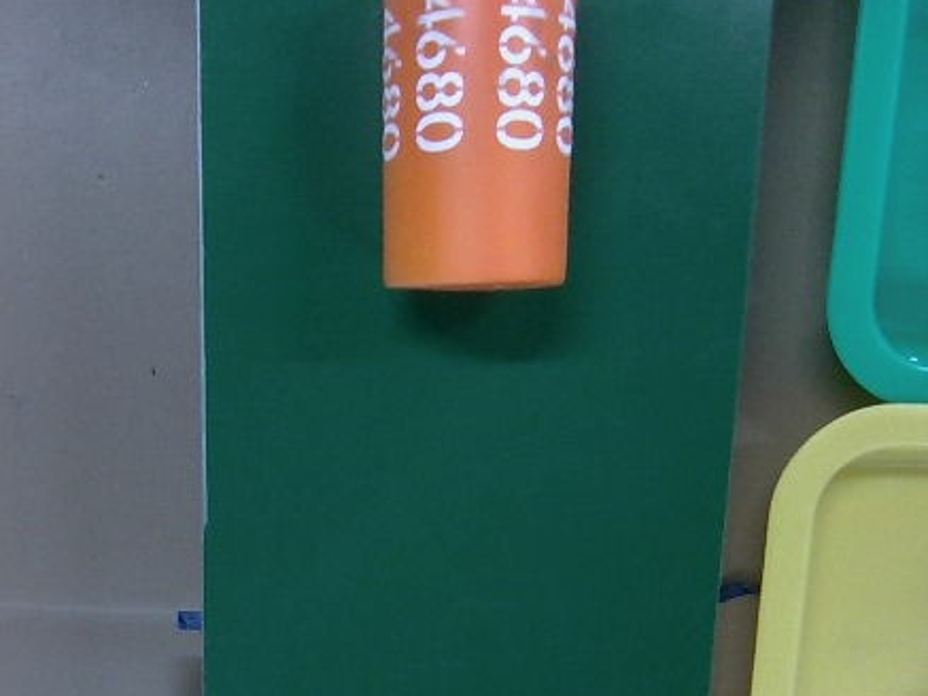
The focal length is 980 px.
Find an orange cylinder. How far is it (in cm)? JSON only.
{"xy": [480, 47], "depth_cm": 21.7}
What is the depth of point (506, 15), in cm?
21.6
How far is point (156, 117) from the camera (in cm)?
33.0
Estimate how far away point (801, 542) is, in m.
0.32
